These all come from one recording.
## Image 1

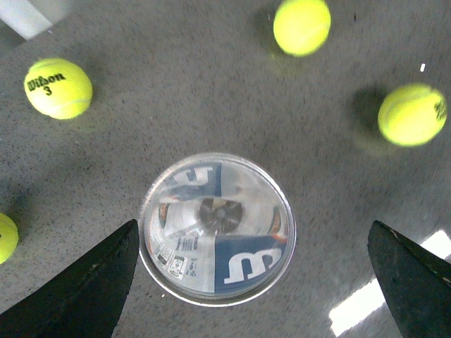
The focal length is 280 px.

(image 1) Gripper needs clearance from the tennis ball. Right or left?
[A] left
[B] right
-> [B]
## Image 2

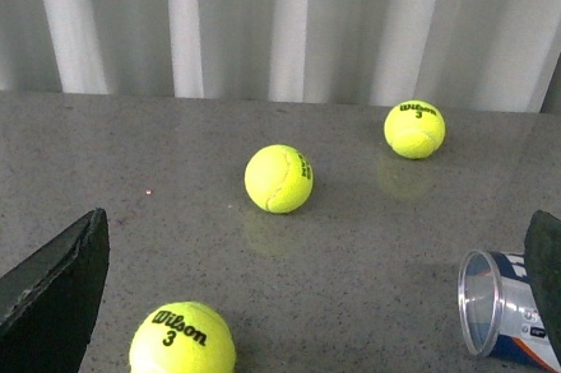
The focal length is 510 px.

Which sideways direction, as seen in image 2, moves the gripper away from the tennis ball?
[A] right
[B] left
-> [A]
